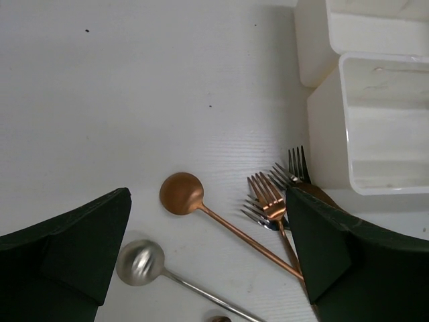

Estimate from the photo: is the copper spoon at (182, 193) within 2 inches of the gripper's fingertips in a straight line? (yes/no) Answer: No.
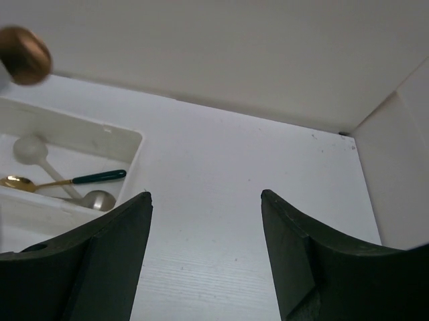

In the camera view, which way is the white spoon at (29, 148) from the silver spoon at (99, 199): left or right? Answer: Left.
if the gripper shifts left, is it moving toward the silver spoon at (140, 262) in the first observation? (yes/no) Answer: Yes.
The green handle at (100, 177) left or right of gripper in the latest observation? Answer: Left.
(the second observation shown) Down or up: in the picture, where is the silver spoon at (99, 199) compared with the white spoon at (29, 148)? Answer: Down.
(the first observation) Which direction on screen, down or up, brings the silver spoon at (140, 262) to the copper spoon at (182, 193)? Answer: Up.
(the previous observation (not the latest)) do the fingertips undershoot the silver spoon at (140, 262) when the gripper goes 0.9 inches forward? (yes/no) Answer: No.
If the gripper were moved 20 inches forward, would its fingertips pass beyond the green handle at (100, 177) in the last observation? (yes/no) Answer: Yes.
